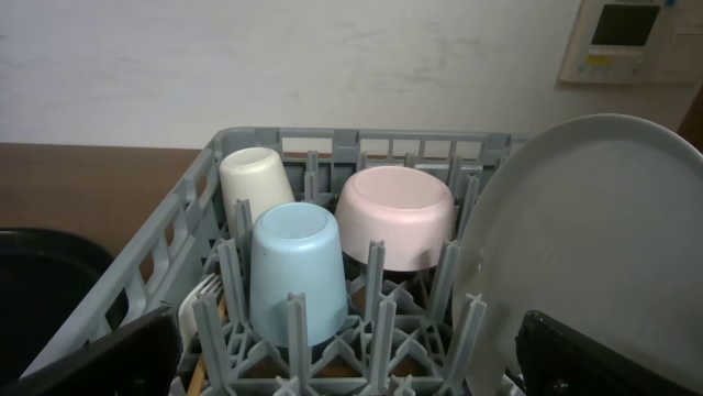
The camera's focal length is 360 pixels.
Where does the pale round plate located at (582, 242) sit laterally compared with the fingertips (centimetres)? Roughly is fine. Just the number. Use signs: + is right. 13
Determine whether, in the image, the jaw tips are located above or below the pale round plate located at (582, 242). below
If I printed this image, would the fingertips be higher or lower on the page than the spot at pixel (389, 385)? higher
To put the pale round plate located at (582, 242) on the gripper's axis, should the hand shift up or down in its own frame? down
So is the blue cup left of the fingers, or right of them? left
